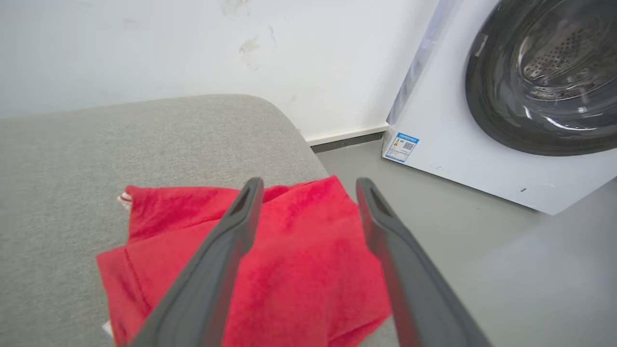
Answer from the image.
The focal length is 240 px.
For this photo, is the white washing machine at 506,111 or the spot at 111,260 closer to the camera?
The spot at 111,260.
